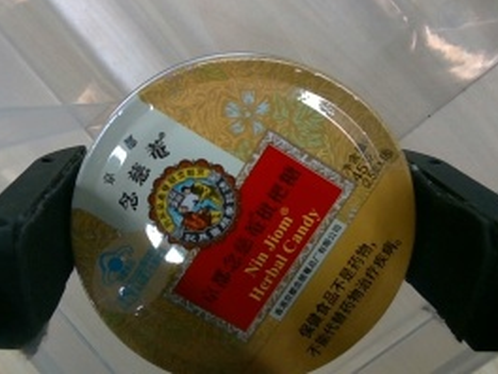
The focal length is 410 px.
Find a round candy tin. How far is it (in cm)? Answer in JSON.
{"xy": [242, 203], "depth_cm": 7.0}
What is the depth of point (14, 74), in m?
0.180
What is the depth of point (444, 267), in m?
0.072
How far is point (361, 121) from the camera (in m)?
0.068
